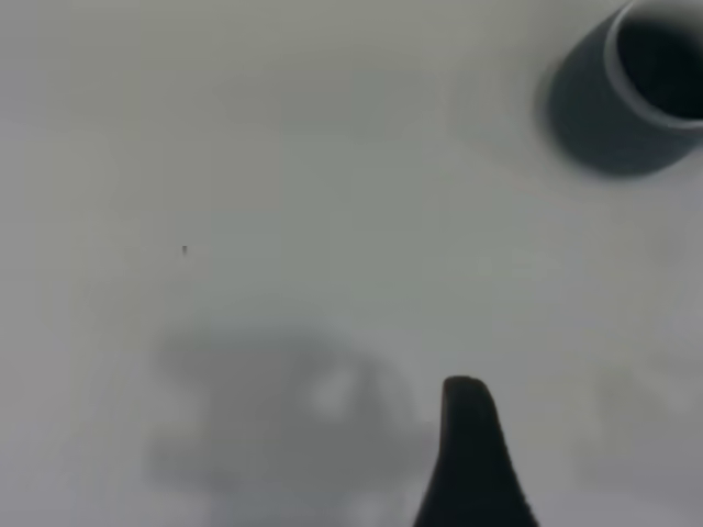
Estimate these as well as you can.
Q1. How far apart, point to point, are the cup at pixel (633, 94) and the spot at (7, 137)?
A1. 36.8 cm

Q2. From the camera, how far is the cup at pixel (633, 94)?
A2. 35.9 cm

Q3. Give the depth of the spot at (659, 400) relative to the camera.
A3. 41.8 cm

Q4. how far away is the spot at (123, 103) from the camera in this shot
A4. 42.9 cm

